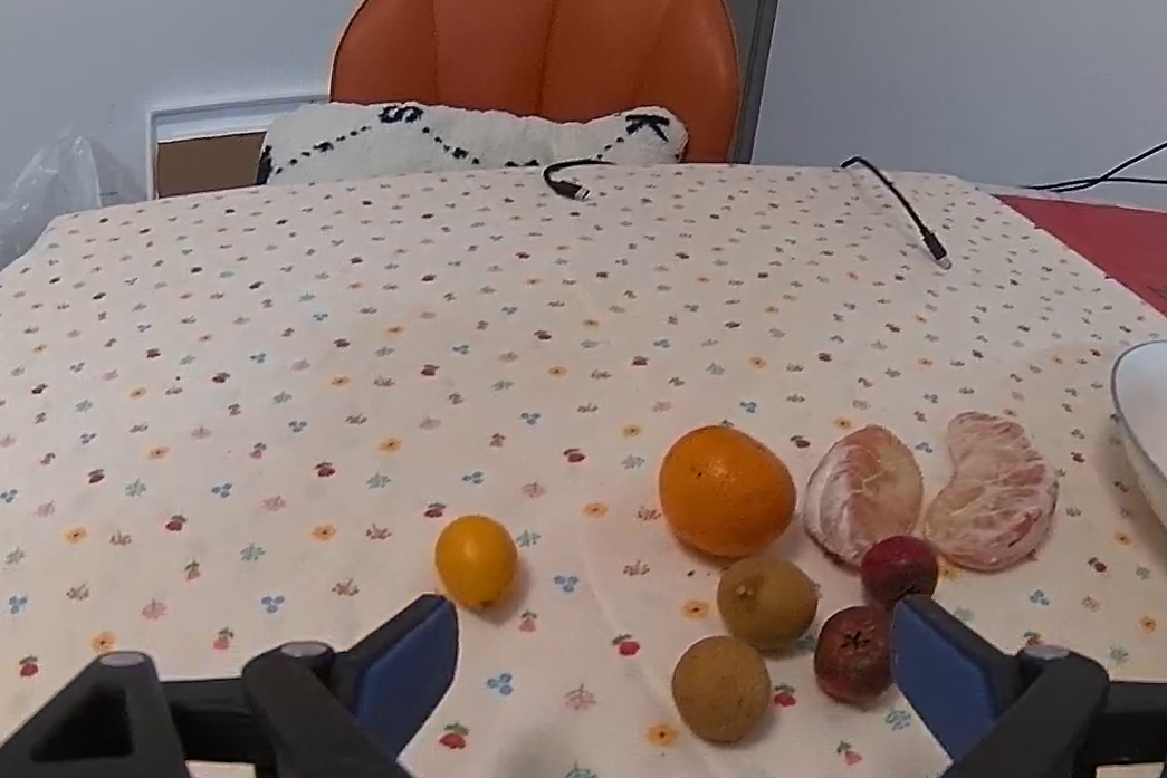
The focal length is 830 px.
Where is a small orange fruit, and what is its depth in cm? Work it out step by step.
Position in the image: (477, 559)
Edge pixels: (466, 515), (487, 610)
Size in pixels = √((487 − 466)² + (610 − 515)²) = 97 px
Physical size ≈ 2.7 cm
Distance from the camera = focal length × physical size / size in pixels = 830 × 2.7 / 97 = 23.1 cm
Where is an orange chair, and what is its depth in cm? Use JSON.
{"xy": [538, 35], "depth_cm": 91.5}
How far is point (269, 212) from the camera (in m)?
0.448
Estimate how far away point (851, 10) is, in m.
1.518
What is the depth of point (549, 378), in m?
0.335
